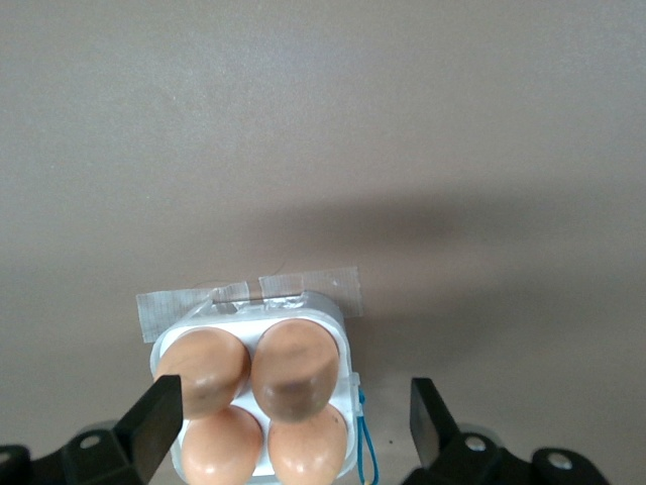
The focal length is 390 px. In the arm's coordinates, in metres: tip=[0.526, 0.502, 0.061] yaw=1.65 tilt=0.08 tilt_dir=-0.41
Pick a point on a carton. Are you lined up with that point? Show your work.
Carton: pixel (341, 324)
Going straight down, the gripper lands at: (302, 367)
Gap right in the picture: about 0.018 m
Gap up in the picture: about 0.004 m
Picture right, in the arm's axes = (cos(yaw), sin(yaw)) = (cos(1.65), sin(1.65)) = (-0.079, 0.997)
Picture up, in the arm's axes = (-sin(yaw), cos(yaw)) = (-0.997, -0.079)
Move = gap right * picture right + gap up * picture up = 0.018 * (-0.079, 0.997) + 0.004 * (-0.997, -0.079) = (-0.005, 0.018) m
New position = tip + move = (0.526, 0.502) + (-0.005, 0.018) = (0.521, 0.520) m
Distance to move = sqrt((-0.005)^2 + 0.018^2) = 0.019 m
Lined up (within 0.02 m)? 0.019 < 0.02, so yes
